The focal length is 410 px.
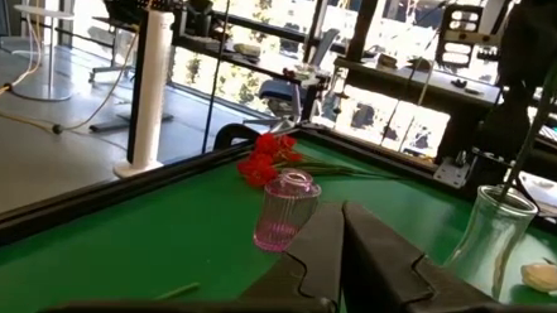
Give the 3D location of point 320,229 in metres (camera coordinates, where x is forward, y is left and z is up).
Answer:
(0.087, -0.009, -0.015)

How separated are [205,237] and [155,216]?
6.2 cm

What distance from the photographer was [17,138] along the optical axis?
96.16 inches

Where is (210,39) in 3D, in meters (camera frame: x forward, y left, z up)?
(2.379, 0.393, 0.676)

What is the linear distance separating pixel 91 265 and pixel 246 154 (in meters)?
0.354

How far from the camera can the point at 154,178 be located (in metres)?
0.509

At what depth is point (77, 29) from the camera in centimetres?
410.4

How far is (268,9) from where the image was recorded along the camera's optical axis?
142.13 inches

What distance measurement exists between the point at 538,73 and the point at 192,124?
10.234 ft

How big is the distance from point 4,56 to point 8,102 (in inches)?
51.06

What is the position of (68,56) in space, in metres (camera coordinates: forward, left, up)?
(4.214, 2.125, 1.019)

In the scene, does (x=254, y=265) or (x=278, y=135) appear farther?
(x=278, y=135)

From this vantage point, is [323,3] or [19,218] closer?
[19,218]

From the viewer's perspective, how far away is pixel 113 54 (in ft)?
12.755

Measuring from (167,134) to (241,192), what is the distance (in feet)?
8.370

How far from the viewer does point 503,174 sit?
0.672 meters

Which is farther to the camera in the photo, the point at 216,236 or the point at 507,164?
the point at 507,164

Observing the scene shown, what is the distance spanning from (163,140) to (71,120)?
2.117 feet

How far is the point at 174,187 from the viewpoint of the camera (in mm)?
526

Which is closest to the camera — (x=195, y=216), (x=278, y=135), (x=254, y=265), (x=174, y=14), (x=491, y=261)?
(x=491, y=261)

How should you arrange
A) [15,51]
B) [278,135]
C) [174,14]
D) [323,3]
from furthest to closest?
1. [15,51]
2. [323,3]
3. [174,14]
4. [278,135]

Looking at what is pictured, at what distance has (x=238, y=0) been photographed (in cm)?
368.9

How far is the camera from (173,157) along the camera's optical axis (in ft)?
8.710
